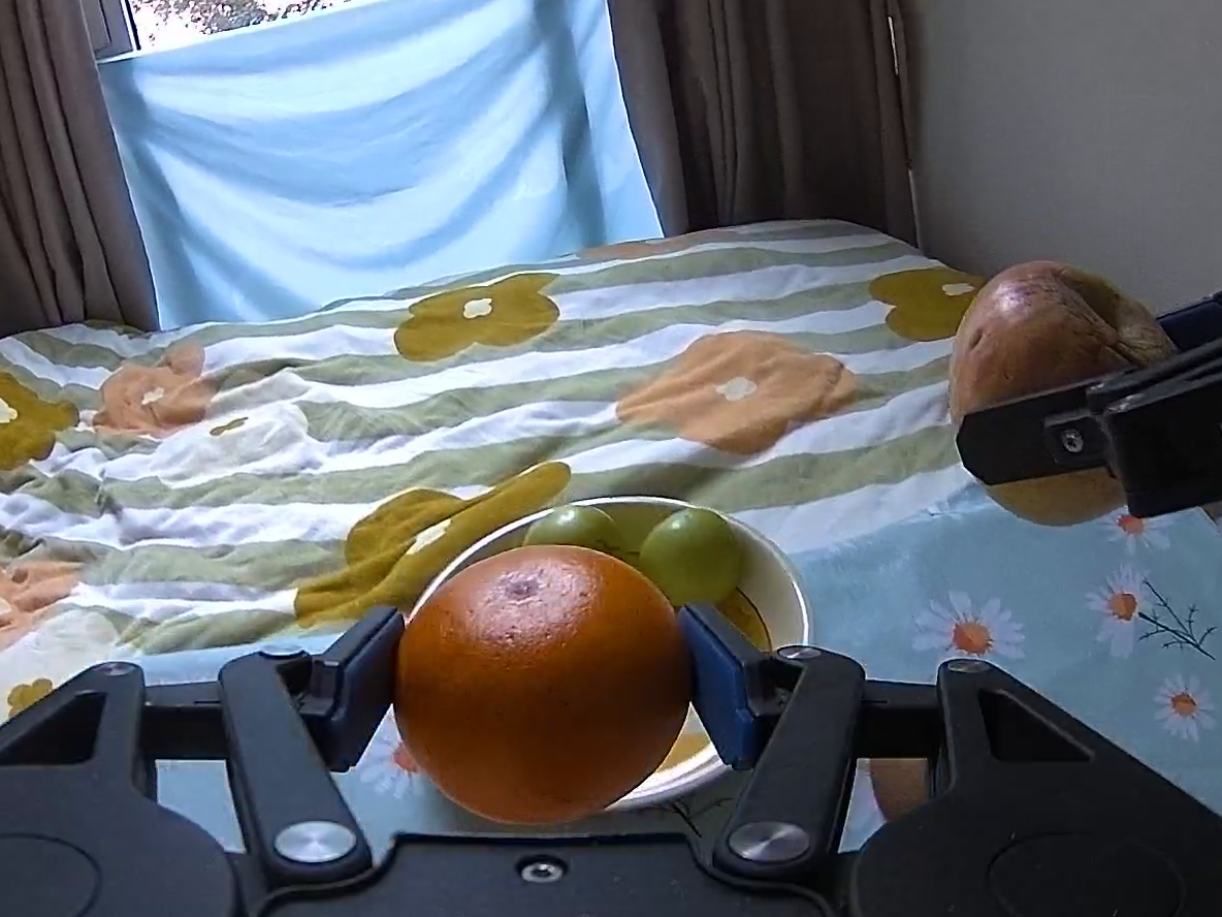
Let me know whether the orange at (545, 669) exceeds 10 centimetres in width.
nope
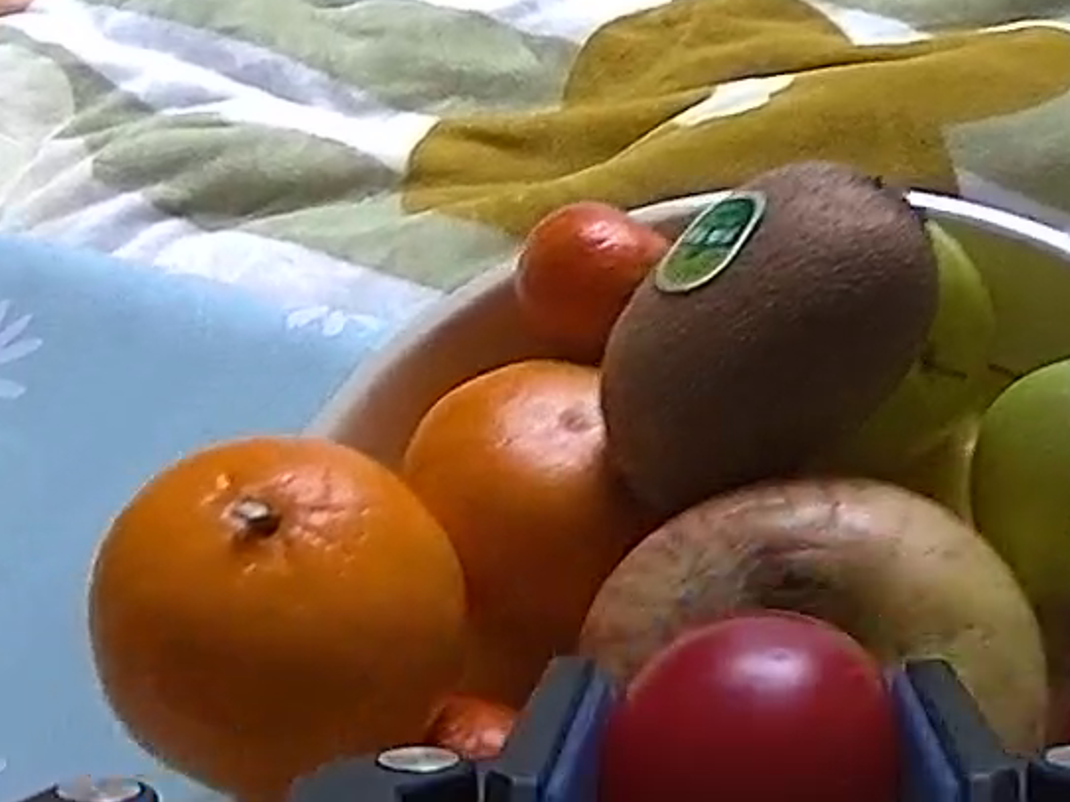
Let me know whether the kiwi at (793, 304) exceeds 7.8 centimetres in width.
nope
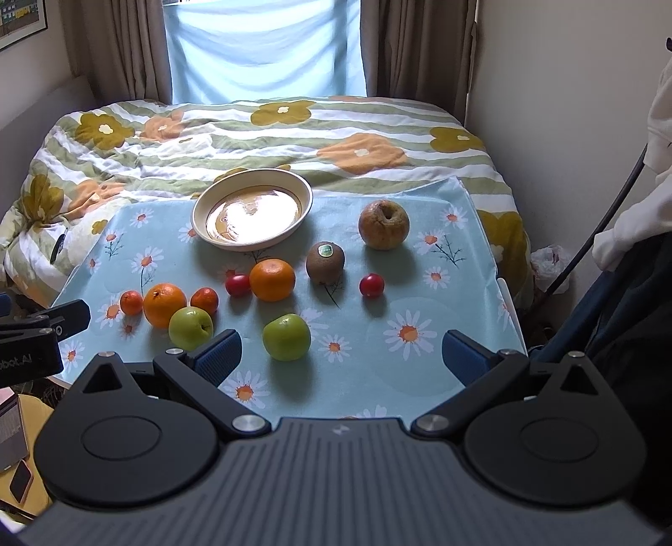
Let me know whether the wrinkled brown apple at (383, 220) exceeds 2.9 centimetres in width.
yep
